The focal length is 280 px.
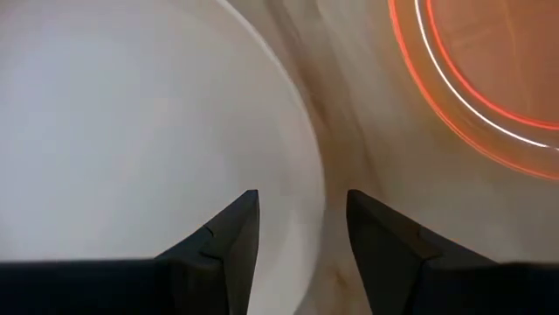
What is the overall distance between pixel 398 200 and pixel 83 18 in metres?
0.152

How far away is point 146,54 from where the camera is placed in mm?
118

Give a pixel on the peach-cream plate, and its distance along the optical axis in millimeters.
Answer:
[131,122], 126 millimeters

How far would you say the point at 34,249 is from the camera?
0.147 meters

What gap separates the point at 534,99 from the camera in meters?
0.105

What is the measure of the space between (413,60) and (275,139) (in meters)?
0.061

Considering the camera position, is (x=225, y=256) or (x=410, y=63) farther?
(x=410, y=63)

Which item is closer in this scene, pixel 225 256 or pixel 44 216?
pixel 225 256

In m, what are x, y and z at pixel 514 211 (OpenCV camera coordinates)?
(0.097, 0.022, 0.116)

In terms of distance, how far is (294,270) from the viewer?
13.4 centimetres

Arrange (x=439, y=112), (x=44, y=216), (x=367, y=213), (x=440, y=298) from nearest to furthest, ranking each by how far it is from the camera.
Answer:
(x=440, y=298), (x=367, y=213), (x=439, y=112), (x=44, y=216)

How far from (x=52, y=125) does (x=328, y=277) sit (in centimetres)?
14.7

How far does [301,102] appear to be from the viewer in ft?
0.378

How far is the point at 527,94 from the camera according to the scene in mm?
104

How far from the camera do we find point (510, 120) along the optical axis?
10.8cm

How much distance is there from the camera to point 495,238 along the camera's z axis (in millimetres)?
120

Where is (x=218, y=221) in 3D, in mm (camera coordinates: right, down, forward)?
(-16, 17, 77)

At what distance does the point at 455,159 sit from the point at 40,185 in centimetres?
19.0
